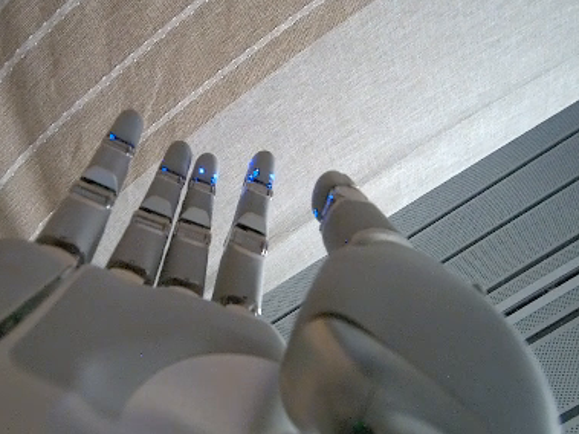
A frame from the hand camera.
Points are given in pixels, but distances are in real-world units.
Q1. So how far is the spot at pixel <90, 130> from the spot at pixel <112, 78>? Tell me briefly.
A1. Around 3.6 inches.

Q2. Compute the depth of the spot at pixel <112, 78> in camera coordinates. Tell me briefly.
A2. About 20.2 inches from the camera.

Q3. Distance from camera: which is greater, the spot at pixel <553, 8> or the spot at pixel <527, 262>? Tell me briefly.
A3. The spot at pixel <527, 262>, it's more distant.

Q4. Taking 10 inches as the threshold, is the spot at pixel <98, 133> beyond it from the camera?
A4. yes

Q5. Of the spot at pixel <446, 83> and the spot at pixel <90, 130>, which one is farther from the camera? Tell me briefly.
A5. The spot at pixel <446, 83>, it's more distant.

